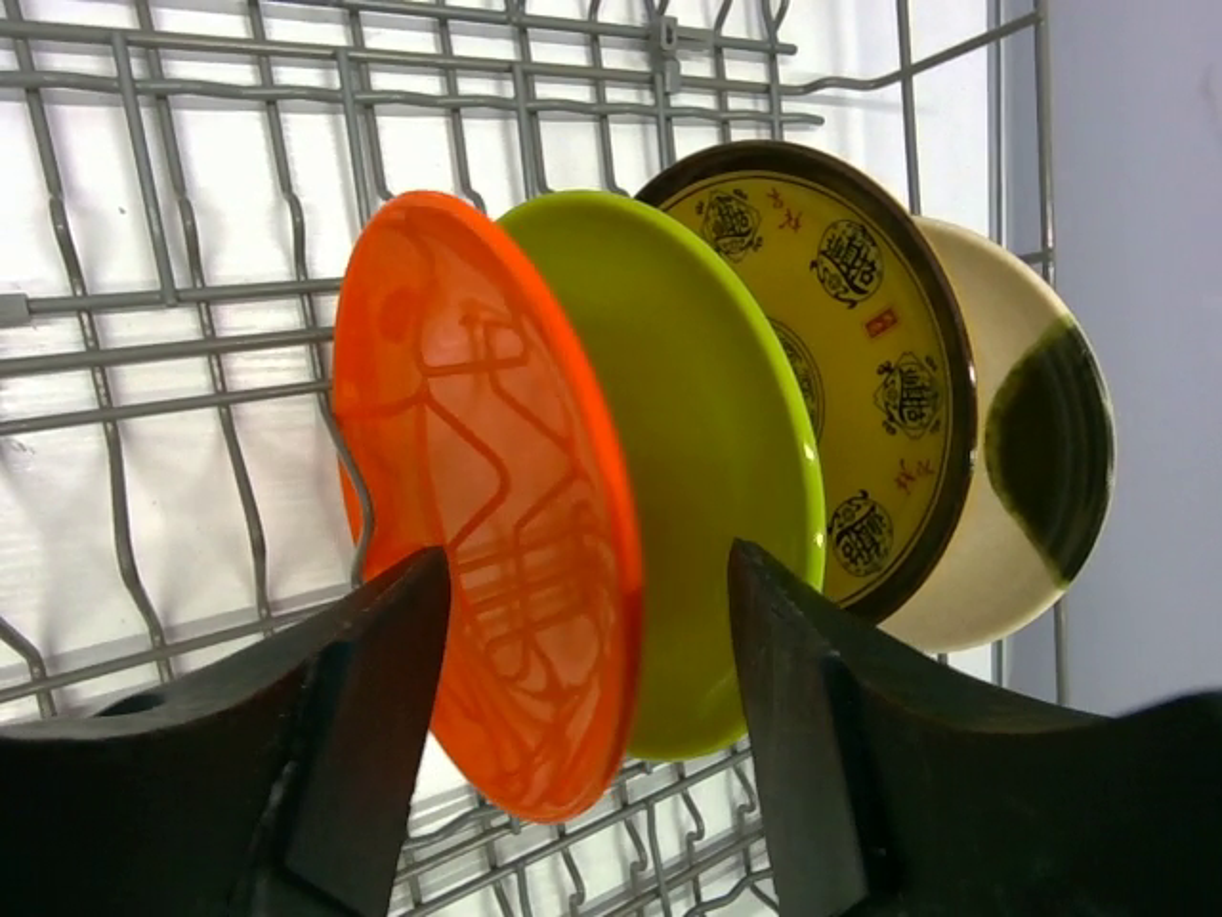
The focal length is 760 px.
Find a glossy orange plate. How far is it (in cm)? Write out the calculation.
Pixel: (478, 430)
Endpoints: (437, 194), (548, 820)
Span in pixels = sqrt((548 - 437)**2 + (820 - 194)**2) = 636 px
Physical span ~ 13.9 cm
Depth = focal length * physical span / span in pixels = 760 * 13.9 / 636 = 16.6 cm
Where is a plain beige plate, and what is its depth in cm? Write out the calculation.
Pixel: (1028, 526)
Endpoints: (989, 640), (1022, 263)
Span in pixels = sqrt((1022 - 989)**2 + (640 - 263)**2) = 378 px
Physical span ~ 11.6 cm
Depth = focal length * physical span / span in pixels = 760 * 11.6 / 378 = 23.3 cm
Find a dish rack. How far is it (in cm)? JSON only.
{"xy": [201, 151], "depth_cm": 21.3}
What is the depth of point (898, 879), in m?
0.07
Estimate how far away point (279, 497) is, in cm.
23.2
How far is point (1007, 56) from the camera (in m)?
0.42
